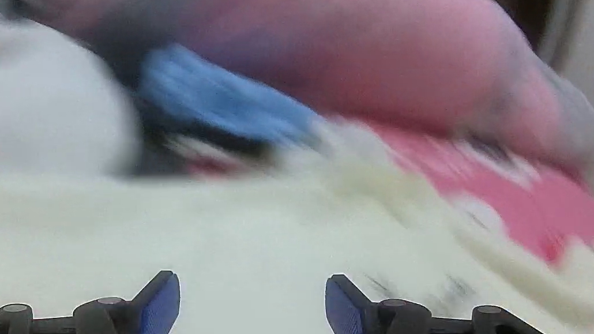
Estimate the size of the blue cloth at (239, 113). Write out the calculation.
Physical span ≈ 17.7 cm
Opposite edges: (142, 68), (299, 141)
Apparent span = √((299 − 142)² + (141 − 68)²) = 173 px
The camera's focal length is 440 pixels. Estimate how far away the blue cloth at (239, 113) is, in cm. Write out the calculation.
Distance = focal length × physical span ÷ apparent span = 440 × 17.7 ÷ 173 = 45.0 cm
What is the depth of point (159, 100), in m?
0.39
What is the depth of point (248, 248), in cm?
32.8
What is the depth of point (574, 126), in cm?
79.5
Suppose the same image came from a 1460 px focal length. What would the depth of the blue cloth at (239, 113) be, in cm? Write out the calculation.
Distance = focal length × physical span ÷ apparent span = 1460 × 17.7 ÷ 173 = 149.4 cm
